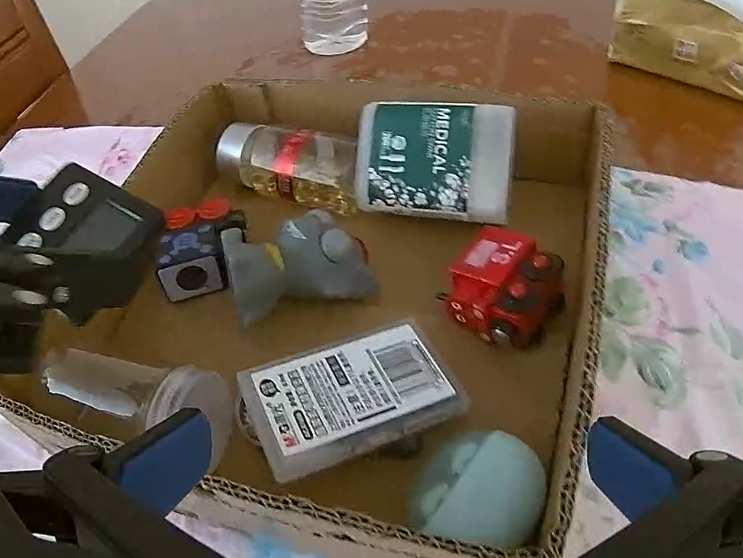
Question: If this photo were flipped horizontally, which side of the red toy train near (506,284) would the grey soft toy near (313,258) appear on, right or left?
Answer: right

Question: If the grey soft toy near (313,258) is struck on the side facing toward the red toy train near (506,284), which way does it get knocked from the camera's view, left or right?
Answer: left

